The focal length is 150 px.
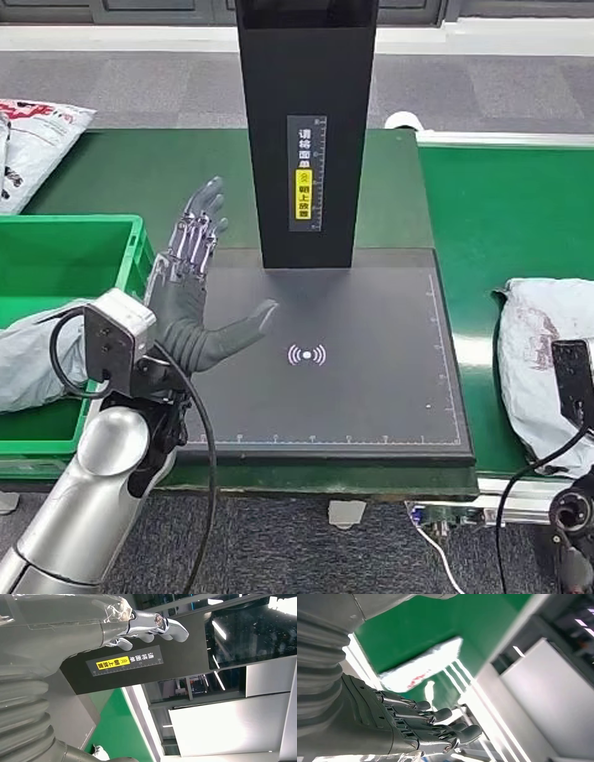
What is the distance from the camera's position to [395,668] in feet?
1.872
